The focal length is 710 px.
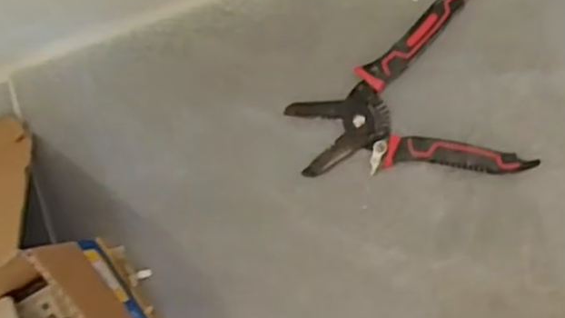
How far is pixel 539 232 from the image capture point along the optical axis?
46.1cm

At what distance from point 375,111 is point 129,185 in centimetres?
18.5

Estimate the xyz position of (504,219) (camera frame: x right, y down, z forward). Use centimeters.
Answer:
(15.1, 4.2, 46.7)

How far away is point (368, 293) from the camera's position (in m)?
0.491

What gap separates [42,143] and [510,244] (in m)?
0.345

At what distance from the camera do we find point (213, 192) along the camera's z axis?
520 mm

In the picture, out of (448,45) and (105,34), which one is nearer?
(448,45)

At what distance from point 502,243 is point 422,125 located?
9.7cm

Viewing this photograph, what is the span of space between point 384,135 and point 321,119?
47 millimetres

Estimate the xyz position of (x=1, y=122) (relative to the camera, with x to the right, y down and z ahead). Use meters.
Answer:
(-0.200, -0.029, 0.559)

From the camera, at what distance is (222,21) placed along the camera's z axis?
525 mm

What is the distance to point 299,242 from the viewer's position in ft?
1.649

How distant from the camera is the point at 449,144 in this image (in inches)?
18.48

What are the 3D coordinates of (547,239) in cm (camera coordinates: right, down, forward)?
(17.9, 5.5, 46.0)

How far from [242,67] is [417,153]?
5.54 inches

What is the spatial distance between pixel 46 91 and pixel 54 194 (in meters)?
0.076

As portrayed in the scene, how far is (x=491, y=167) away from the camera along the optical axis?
1.522ft

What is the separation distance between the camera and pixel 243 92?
0.516m

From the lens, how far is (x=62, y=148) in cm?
55.3

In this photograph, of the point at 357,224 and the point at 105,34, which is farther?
the point at 105,34
